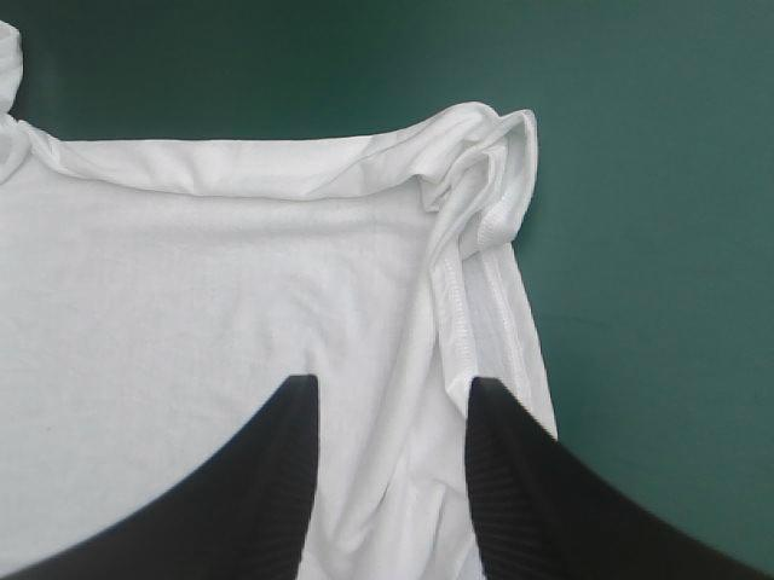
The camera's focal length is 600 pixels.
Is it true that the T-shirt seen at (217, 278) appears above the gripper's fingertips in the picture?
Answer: Yes.
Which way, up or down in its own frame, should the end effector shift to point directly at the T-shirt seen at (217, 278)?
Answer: Move down.
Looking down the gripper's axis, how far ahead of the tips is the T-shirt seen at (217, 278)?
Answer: Estimated 249 millimetres.
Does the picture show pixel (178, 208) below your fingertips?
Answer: No.
